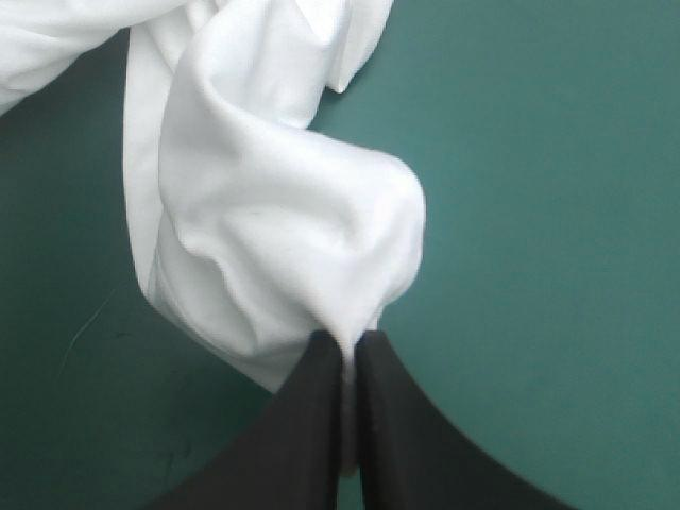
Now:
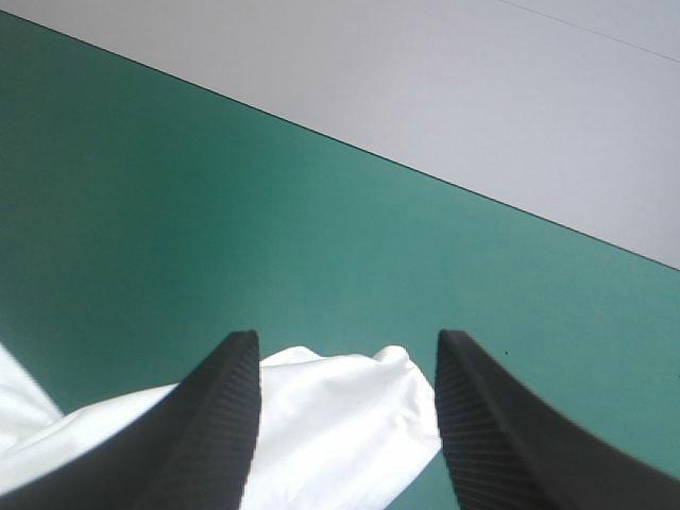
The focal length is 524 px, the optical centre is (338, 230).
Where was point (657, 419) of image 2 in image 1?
out of view
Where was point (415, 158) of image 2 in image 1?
out of view
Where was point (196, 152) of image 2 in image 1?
out of view
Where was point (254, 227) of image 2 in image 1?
out of view
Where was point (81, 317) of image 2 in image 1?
out of view
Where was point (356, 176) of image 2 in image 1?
out of view
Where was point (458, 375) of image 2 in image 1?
on the gripper
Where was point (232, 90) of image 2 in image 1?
out of view
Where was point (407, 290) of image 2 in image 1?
out of view
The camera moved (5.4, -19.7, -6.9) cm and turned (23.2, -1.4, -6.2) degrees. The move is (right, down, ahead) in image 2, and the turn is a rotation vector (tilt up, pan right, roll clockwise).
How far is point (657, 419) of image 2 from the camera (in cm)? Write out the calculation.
In image 1: out of view, so can't triangulate
Depth by eye ≈ 40.2 cm
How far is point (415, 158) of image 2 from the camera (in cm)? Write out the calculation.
In image 1: out of view, so can't triangulate
Depth by eye ≈ 51.2 cm
